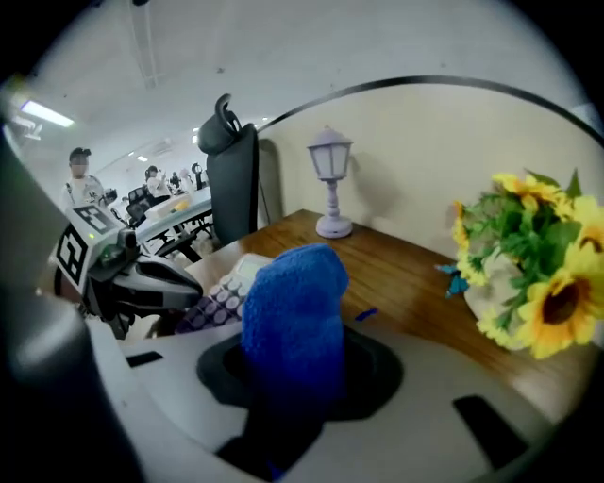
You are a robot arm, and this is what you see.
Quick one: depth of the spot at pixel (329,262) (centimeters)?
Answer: 10.0
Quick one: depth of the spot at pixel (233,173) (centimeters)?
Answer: 44.8
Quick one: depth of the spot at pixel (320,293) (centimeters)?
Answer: 7.9
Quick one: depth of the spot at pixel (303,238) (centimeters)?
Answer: 29.0
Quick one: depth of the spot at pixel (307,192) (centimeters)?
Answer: 38.8
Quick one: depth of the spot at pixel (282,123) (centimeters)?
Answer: 33.1
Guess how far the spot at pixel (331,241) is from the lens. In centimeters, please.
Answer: 26.7
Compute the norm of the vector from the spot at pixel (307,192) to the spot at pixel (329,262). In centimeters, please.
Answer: 32.7
